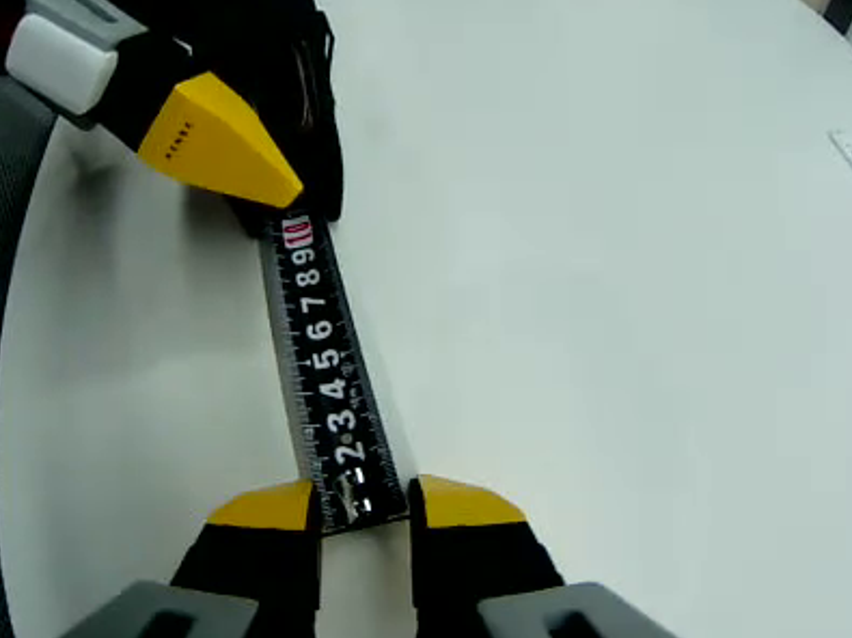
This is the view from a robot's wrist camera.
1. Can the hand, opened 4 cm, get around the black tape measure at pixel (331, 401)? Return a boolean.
True
